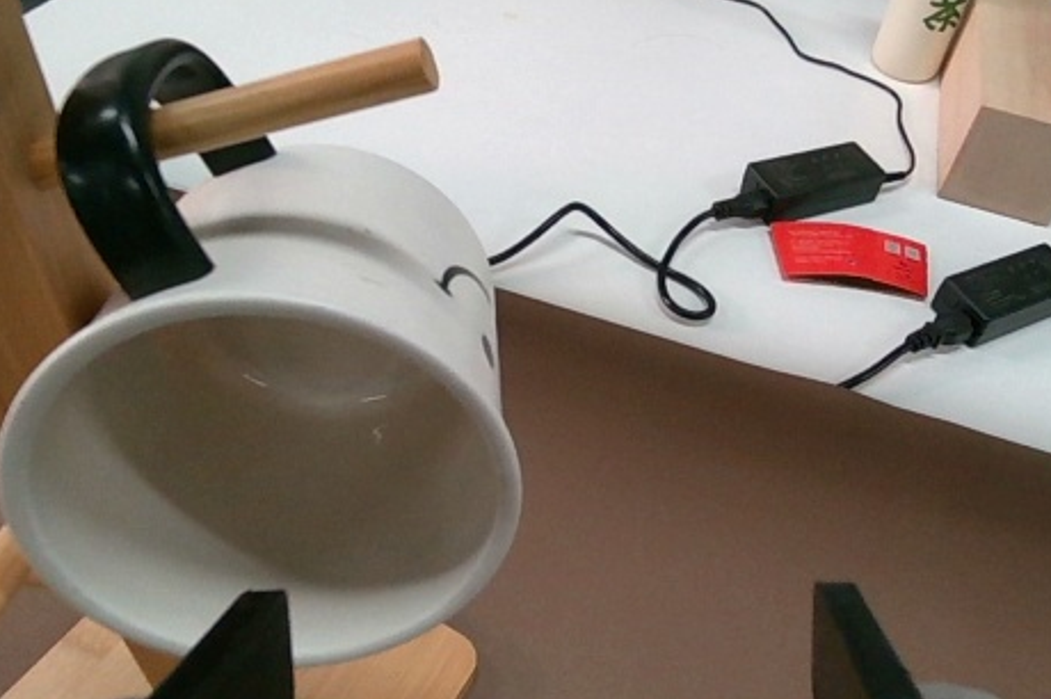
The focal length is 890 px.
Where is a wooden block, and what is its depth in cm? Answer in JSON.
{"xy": [1020, 115], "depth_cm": 68.1}
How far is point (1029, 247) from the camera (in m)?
0.666
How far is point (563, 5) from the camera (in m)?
0.893
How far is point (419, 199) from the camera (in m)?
0.217
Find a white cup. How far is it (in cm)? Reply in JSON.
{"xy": [277, 421], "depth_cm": 23.0}
